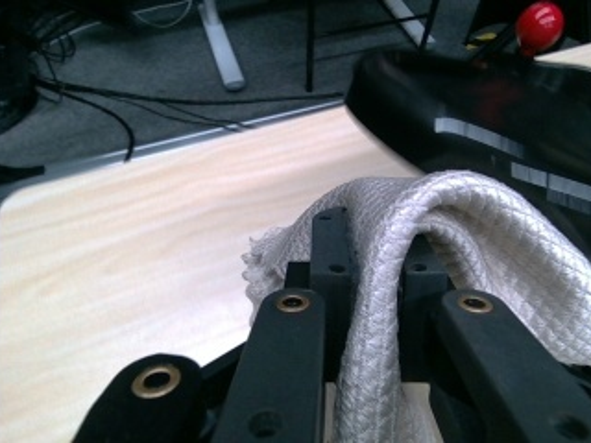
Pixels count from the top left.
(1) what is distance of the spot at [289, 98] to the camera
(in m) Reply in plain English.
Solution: It's 1.35 meters away.
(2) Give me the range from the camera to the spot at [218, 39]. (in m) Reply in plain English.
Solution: That's 1.47 meters.
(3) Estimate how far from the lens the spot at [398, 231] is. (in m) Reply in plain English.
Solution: 0.09 meters.
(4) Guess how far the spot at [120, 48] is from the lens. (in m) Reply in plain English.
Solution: Somewhere near 1.50 meters.
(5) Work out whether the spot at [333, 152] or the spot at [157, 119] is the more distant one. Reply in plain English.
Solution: The spot at [157, 119] is farther.
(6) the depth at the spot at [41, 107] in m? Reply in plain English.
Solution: It's about 1.34 meters away.
